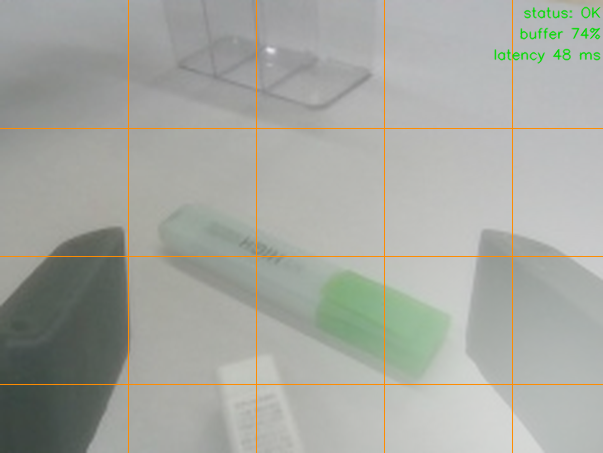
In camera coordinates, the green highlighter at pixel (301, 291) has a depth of 20 centimeters.
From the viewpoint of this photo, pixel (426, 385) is 18 centimeters away.
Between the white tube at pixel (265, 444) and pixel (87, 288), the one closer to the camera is pixel (87, 288).
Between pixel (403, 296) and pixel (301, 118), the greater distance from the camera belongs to pixel (301, 118).
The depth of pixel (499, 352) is 10 centimeters.
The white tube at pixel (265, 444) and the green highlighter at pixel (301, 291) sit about 6 centimeters from each other.
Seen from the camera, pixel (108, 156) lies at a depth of 29 centimeters.
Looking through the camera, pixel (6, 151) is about 30 centimeters away.
